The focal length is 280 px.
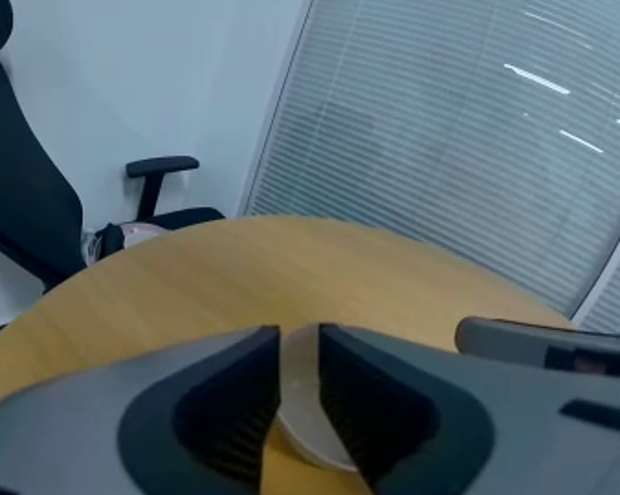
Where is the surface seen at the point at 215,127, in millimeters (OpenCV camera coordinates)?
(-340, -424, 890)

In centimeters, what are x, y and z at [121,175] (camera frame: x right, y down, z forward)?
(-58.8, -20.9, 73.6)

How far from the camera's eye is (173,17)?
568 millimetres

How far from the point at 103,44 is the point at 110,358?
74.6cm

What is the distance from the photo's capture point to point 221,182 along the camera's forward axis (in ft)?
3.117

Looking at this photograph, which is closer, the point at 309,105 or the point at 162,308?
the point at 162,308

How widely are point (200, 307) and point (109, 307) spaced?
0.082 m

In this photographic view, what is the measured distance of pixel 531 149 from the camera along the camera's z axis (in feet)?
1.837

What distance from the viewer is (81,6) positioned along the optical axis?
363 millimetres

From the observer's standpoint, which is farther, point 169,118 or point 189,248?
point 169,118

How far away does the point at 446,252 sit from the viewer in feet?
2.390

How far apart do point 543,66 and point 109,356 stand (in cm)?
94.7

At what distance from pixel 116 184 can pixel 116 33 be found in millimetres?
445

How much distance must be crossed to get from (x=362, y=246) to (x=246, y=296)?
0.970 feet

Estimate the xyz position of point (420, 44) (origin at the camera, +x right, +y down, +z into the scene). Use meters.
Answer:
(0.307, -0.529, 0.588)

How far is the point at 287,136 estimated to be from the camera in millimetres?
834

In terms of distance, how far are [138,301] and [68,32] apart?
2.225 feet

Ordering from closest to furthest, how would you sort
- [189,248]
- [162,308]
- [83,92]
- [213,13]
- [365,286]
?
[162,308], [189,248], [365,286], [83,92], [213,13]

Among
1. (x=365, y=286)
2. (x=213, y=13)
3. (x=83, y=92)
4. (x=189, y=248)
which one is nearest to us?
(x=189, y=248)

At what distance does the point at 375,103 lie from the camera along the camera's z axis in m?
0.690

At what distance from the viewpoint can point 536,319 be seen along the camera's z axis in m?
0.509

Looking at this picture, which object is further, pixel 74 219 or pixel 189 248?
pixel 74 219

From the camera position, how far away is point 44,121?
45.7 cm
